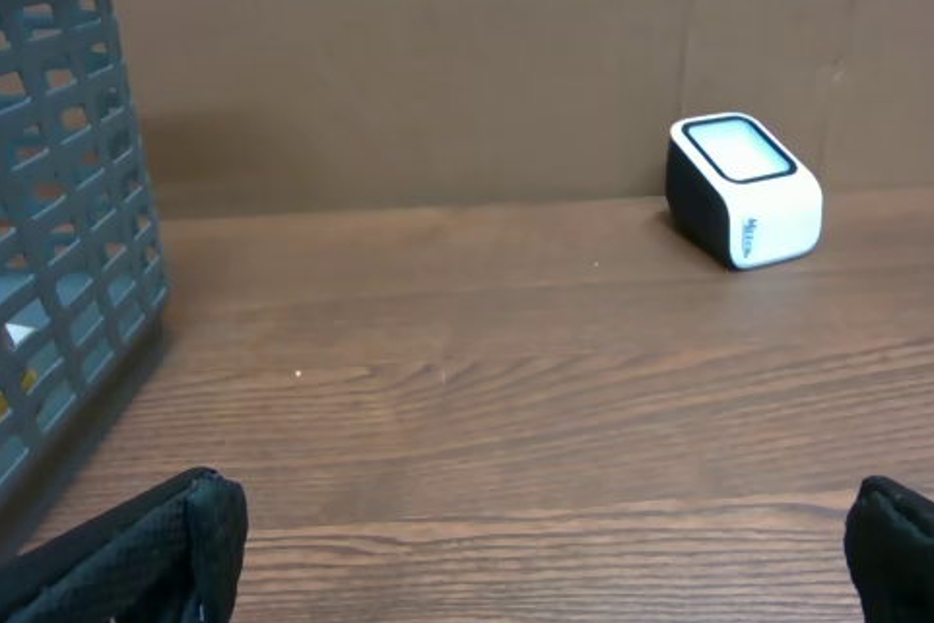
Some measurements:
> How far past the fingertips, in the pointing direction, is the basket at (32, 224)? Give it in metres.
Approximately 0.187 metres.
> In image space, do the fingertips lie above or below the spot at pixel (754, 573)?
The fingertips appear above the spot at pixel (754, 573) in the picture.
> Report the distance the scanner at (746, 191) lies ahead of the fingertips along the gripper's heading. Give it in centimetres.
38.7 centimetres ahead.
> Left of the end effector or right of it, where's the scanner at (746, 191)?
From what I can see, right.
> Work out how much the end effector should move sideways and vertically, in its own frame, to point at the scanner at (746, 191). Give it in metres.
It's 0.157 metres to the right and 0.074 metres down in the gripper's frame.
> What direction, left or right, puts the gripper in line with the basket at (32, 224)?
Confirmed: left.
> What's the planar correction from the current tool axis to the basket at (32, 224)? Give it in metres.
The alignment correction needed for the basket at (32, 224) in gripper coordinates is 0.222 metres to the left and 0.025 metres down.
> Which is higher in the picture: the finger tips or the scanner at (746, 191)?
In the picture, the scanner at (746, 191) appears higher than the finger tips.
